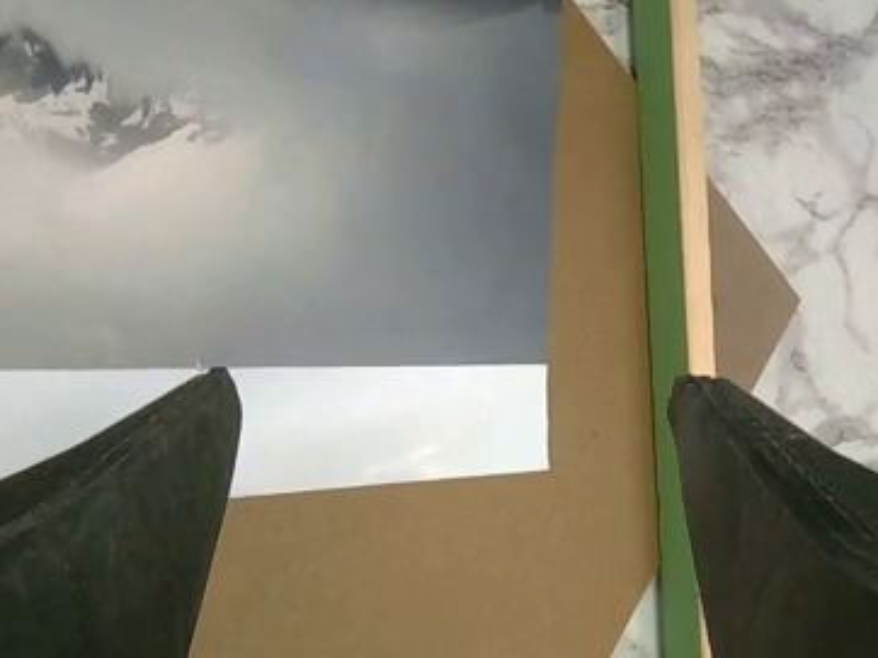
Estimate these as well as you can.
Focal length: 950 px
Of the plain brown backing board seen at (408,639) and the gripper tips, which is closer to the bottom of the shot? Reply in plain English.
The plain brown backing board seen at (408,639) is closer to the bottom edge than the gripper tips.

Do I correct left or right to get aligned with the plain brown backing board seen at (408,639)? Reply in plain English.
Looks like left.

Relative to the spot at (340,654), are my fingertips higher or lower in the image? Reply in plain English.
The fingertips are higher in the image.

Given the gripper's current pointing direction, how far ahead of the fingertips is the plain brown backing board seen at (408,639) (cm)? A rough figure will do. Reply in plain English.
Approx. 3 cm.

